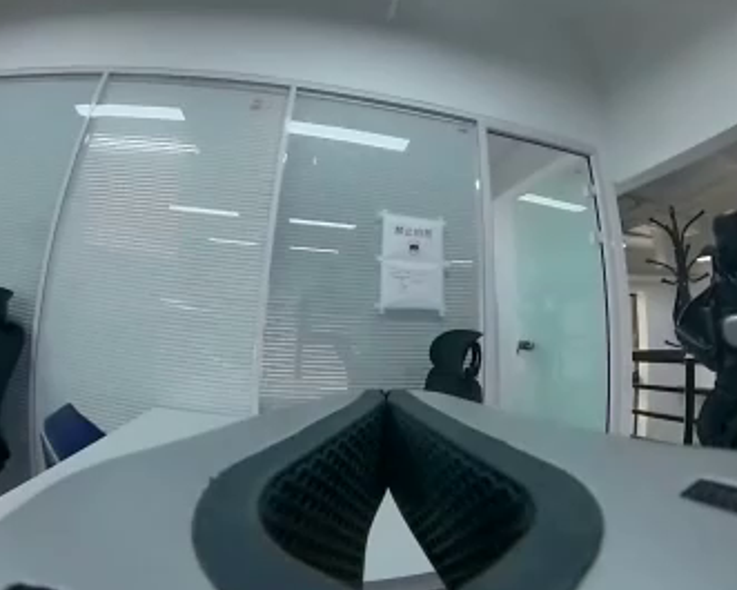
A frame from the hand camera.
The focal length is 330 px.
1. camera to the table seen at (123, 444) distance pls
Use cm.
94.3 centimeters.
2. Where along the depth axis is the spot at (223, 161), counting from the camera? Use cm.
144.2 centimeters.
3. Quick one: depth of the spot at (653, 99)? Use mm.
1498 millimeters.
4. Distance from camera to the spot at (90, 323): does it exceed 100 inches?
No.
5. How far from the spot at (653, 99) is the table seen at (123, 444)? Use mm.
3177 millimeters.
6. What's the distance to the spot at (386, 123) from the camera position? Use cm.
161.7 centimeters.
